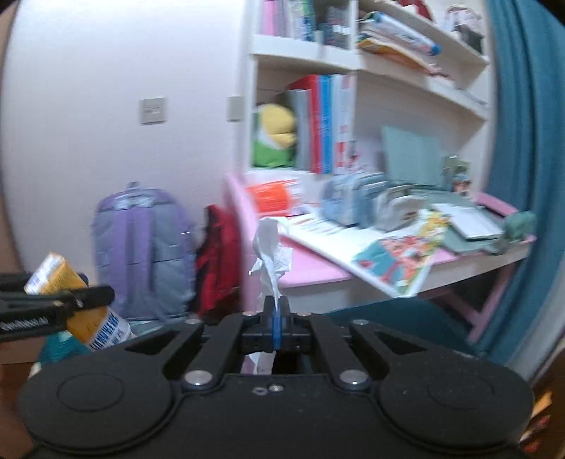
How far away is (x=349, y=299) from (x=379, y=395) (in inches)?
16.73

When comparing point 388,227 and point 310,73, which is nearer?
point 388,227

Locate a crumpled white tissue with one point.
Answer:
(269,254)

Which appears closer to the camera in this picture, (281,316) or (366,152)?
(281,316)

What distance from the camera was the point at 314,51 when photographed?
1.836 feet

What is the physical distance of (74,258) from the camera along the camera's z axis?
0.804 m

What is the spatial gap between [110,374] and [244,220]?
0.416m

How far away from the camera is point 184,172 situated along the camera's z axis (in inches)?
32.00

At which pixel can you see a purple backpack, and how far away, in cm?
[141, 247], 70.5 cm

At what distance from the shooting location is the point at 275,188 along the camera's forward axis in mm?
609

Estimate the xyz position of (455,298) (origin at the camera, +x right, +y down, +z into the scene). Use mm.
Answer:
(961, 315, 1158)

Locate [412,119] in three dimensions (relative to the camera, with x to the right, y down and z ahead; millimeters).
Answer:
(554, -500, 896)

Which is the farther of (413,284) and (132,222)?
(132,222)

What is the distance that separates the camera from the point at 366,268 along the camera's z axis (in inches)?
15.75

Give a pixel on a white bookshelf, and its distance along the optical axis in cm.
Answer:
[335,58], 58.1 cm

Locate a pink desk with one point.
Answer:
[317, 268]

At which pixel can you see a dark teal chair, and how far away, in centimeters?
[399,317], 35.4 centimeters

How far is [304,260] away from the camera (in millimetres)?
442

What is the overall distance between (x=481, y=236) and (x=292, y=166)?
0.571 meters

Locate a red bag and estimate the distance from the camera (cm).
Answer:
(219, 261), 69.2 cm

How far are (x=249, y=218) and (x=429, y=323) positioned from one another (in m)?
0.346

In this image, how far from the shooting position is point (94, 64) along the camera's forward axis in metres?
0.562

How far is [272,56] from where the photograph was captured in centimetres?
54.9
